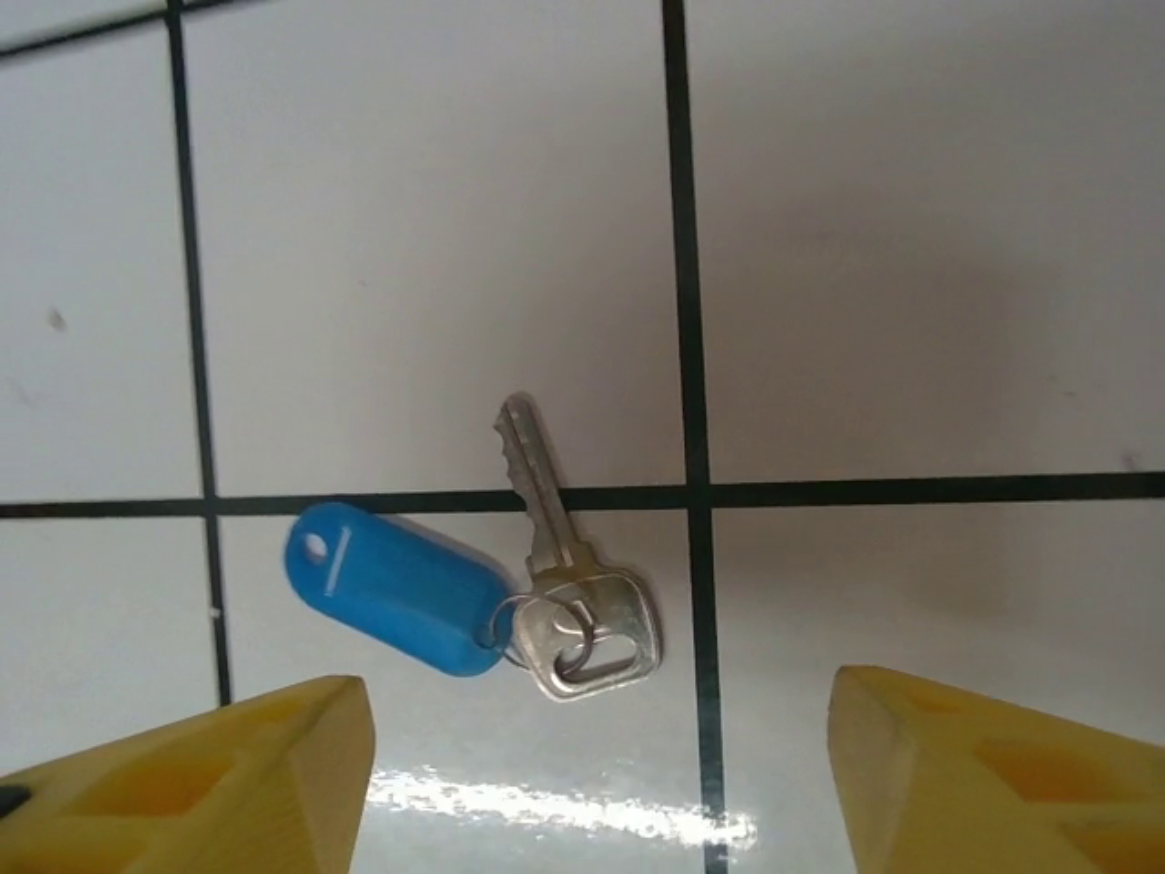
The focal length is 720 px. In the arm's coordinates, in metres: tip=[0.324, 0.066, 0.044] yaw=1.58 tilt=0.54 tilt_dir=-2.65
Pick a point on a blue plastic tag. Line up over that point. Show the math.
Blue plastic tag: at (361, 569)
Going straight down, the gripper lands at: (645, 647)
Offset right in the picture ≈ -0.053 m
Offset up in the picture ≈ 0.012 m
Picture right, in the arm's axes = (cos(yaw), sin(yaw)) = (cos(1.58), sin(1.58)) = (-0.009, 1.000)
Picture up, in the arm's axes = (-sin(yaw), cos(yaw)) = (-1.000, -0.009)
Move = offset right × picture right + offset up × picture up = -0.053 × (-0.009, 1.000) + 0.012 × (-1.000, -0.009) = (-0.012, -0.053) m
New position = tip + move = (0.324, 0.066) + (-0.012, -0.053) = (0.312, 0.013) m
Distance to move = √((-0.012)² + (-0.053)²) = 0.054 m
Lined up already (within 0.02 m)? 0.054 ≥ 0.02, so no
